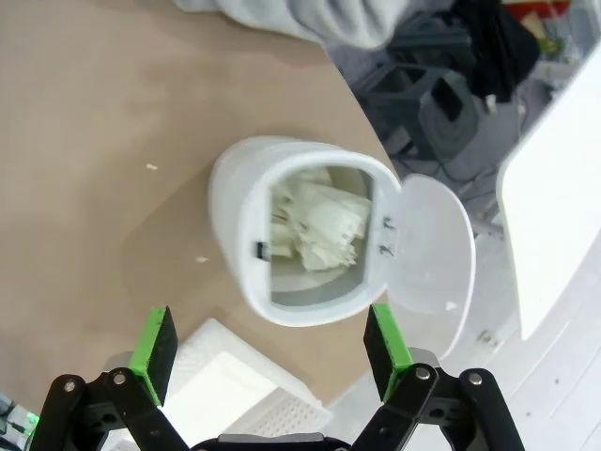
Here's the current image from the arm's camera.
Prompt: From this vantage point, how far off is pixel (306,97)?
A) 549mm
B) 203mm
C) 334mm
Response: C) 334mm

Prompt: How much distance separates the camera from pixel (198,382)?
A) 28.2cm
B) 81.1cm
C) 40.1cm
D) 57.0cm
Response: C) 40.1cm

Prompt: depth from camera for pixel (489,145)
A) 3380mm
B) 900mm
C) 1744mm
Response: C) 1744mm

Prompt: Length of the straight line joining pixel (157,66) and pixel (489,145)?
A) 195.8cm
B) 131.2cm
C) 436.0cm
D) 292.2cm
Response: A) 195.8cm

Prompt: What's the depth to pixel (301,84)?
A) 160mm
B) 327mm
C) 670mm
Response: B) 327mm

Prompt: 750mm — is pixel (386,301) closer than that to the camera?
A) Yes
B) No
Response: A) Yes

